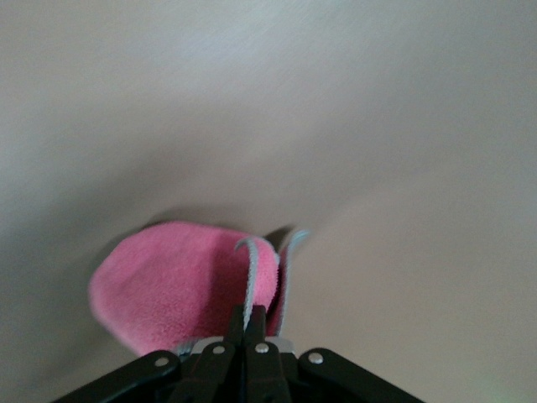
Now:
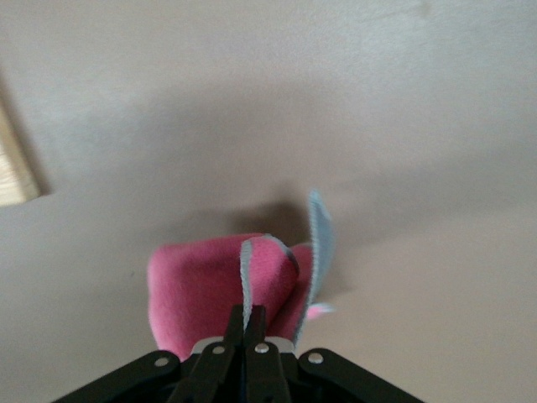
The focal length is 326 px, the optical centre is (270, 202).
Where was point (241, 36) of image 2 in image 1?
out of view
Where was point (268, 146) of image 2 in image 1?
[86, 156]
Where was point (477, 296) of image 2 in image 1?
[384, 250]
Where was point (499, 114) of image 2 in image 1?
[337, 50]
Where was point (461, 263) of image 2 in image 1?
[357, 221]
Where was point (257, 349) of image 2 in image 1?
on the gripper
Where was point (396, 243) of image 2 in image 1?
[283, 223]
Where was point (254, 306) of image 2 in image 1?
on the gripper
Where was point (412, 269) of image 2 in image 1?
[311, 246]
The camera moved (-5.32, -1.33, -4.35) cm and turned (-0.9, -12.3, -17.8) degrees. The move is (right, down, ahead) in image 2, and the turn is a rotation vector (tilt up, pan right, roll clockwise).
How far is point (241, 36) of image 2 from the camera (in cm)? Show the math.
Same point in image 1: out of view, so can't triangulate
Estimated depth ≈ 23.2 cm
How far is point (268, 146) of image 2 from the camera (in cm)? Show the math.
Same point in image 1: (86, 156)
Lens distortion: small
Corrected for the turn = (86, 156) rotated by (0.9, 12.3, 17.8) degrees = (189, 115)
Parallax in x = 189 - 268 = -79 px
Pixels from centre = 189 - 270 = -81 px
Depth = (focal length * move right - pixels from centre * move ahead) / parallax = (326 * (-5.32) - (-81) * (-4.35)) / (-79) = (-1734.32 - 352.35) / (-79) = -2086.67 / (-79) = 26.4 cm
